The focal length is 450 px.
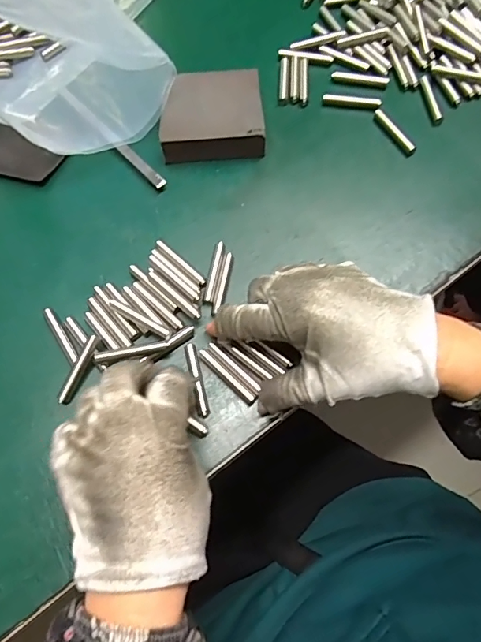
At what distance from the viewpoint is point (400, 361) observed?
0.789ft

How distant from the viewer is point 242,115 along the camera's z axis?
354 millimetres

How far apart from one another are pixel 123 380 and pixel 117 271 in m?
0.11

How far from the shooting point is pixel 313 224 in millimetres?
347

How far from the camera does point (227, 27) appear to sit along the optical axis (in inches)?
16.56

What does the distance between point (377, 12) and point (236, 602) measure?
542mm

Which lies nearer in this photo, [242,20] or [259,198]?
[259,198]

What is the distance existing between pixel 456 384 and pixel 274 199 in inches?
7.59

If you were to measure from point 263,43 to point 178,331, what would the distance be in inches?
11.35

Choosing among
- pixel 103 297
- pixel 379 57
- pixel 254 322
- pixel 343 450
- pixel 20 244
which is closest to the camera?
pixel 254 322

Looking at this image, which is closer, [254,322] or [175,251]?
[254,322]

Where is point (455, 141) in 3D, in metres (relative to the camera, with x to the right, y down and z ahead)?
(0.177, -0.148, 0.374)

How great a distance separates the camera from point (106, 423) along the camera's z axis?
236 mm

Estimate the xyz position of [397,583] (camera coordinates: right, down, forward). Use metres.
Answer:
(0.091, 0.151, 0.262)

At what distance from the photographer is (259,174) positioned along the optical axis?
14.35 inches

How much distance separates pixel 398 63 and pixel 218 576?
1.605 ft

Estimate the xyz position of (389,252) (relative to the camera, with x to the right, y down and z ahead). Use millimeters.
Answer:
(110, -50, 336)

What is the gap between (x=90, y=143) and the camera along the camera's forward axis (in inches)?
14.50

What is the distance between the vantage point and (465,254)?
334 mm

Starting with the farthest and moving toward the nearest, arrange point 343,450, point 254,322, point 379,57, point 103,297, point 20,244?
point 343,450
point 379,57
point 20,244
point 103,297
point 254,322

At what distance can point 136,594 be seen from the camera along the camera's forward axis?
0.21 m

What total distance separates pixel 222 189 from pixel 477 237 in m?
0.20

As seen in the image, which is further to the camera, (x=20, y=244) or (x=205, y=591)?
(x=205, y=591)
